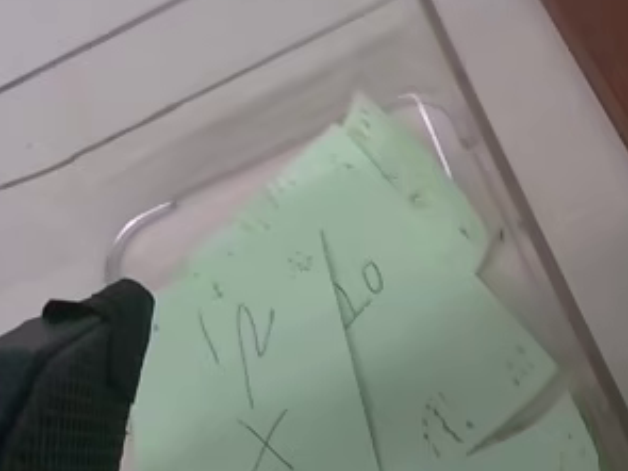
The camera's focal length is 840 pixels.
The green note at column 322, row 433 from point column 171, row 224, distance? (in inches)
2.8
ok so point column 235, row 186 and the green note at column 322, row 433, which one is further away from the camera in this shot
point column 235, row 186
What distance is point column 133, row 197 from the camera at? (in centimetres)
22.4
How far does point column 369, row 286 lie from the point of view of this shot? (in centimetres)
18.2
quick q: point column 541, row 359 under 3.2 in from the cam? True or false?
False
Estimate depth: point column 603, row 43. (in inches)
7.0
